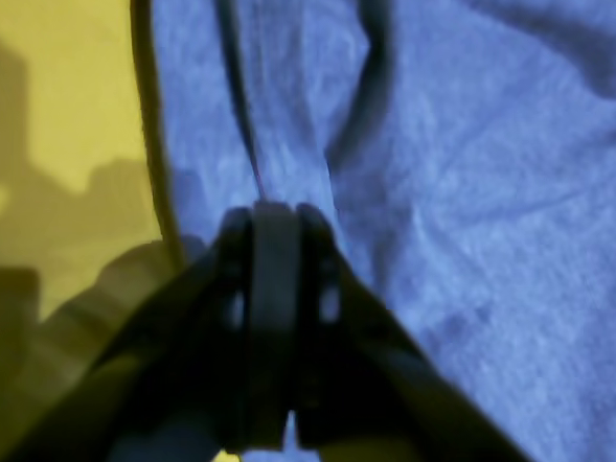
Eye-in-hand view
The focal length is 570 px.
The hem at (197,159) — depth, in inches? Write numbers in words. seven inches
Find the real distance, not the image one, between the hem at (197,159) and the t-shirt at (525,223). In inches, please. Write numbers in words. five inches
How far off is the t-shirt at (525,223) from whoever took this picture, in inches? Write numbers in words. eight inches
